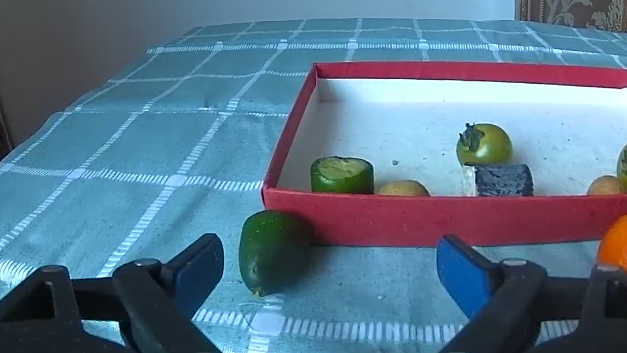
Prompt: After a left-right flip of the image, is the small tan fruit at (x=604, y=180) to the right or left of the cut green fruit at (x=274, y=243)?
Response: left

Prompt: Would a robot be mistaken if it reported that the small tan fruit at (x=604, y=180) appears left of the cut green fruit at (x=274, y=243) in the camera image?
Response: yes

